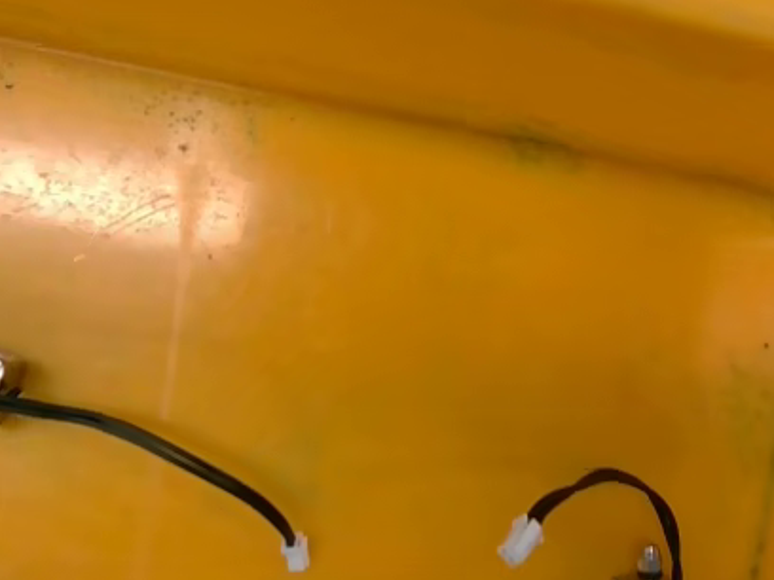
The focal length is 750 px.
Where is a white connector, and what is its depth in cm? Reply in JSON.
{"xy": [522, 537], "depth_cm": 18.5}
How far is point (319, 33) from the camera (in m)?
0.14
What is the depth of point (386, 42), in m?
0.14
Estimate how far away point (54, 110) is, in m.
0.16
